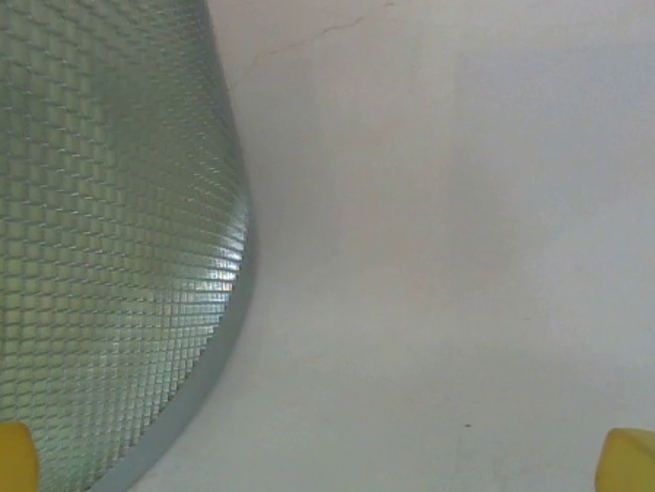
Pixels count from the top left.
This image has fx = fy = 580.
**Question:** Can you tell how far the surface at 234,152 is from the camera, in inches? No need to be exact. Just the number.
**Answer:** 7

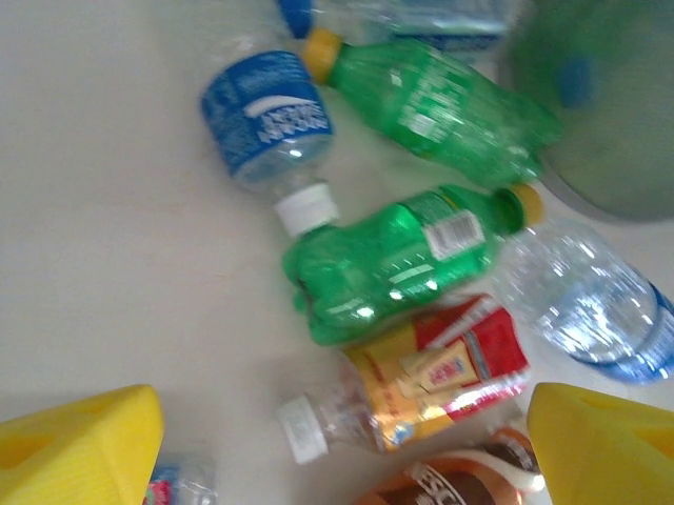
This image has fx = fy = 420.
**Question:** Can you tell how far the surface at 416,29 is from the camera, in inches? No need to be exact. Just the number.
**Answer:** 10

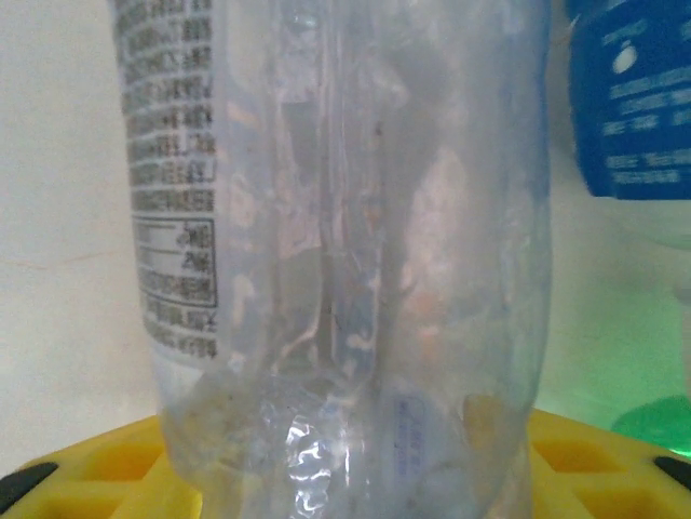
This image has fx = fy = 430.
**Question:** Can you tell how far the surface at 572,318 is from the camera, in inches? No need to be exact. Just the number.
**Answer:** 4

